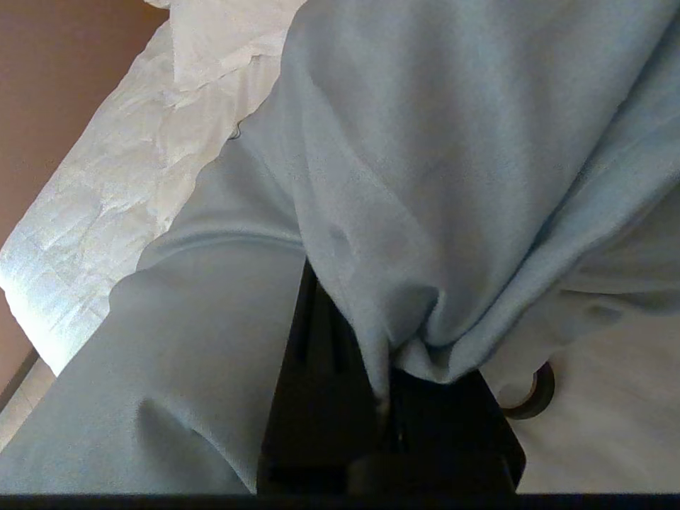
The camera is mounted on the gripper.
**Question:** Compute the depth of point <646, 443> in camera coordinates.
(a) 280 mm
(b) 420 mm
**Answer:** a

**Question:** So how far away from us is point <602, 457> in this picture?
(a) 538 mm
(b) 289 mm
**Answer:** b

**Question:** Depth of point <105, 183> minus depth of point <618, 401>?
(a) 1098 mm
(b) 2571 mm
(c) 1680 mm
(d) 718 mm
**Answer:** d

